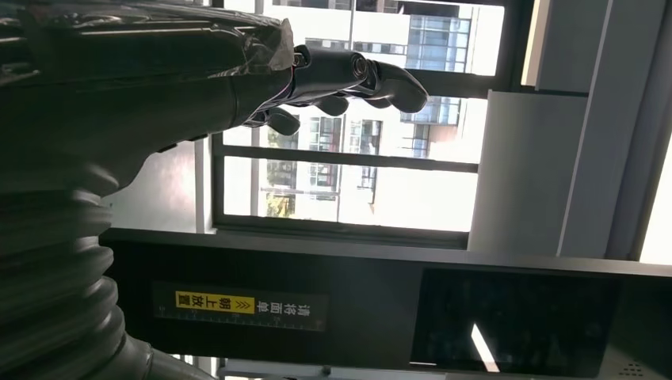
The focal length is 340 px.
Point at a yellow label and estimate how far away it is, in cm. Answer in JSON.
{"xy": [201, 301], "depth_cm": 35.3}
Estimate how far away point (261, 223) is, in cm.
205.9
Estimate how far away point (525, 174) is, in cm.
177.1
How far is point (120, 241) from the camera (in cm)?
34.3
